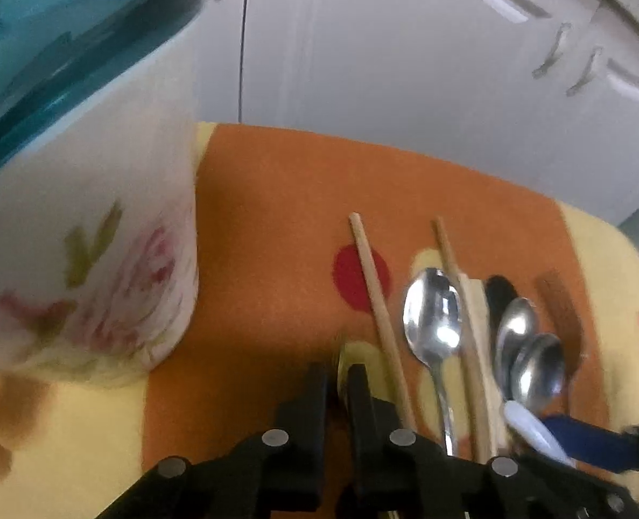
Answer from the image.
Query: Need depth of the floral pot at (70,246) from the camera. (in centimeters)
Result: ~4.1 centimeters
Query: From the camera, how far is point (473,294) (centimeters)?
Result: ~15.2 centimeters
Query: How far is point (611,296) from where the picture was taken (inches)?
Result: ~7.3 inches
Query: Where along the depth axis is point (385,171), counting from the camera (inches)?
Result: ~7.7 inches
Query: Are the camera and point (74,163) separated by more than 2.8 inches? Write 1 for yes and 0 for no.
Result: 0
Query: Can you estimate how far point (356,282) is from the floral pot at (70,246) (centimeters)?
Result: ~12.5 centimeters
